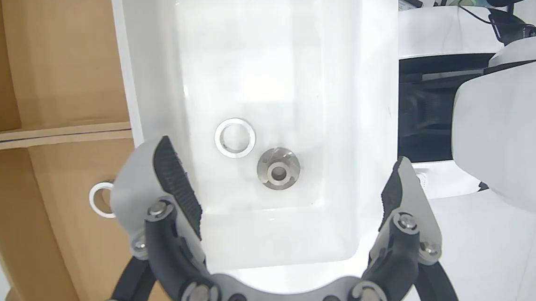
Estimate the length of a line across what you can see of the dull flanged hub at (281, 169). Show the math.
Real size ≈ 5.6 cm
Opposite edges: (256, 169), (300, 169)
Size in pixels = 300 − 256 = 44 px
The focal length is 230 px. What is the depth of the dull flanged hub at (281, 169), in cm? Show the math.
Distance from the camera = focal length × real size ÷ size in pixels = 230 × 5.6 ÷ 44 = 29.3 cm
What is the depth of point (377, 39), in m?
0.272
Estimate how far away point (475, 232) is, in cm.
111.8
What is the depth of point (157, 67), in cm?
23.2
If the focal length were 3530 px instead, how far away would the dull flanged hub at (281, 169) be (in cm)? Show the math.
Distance from the camera = focal length × real size ÷ size in pixels = 3530 × 5.6 ÷ 44 = 449.3 cm
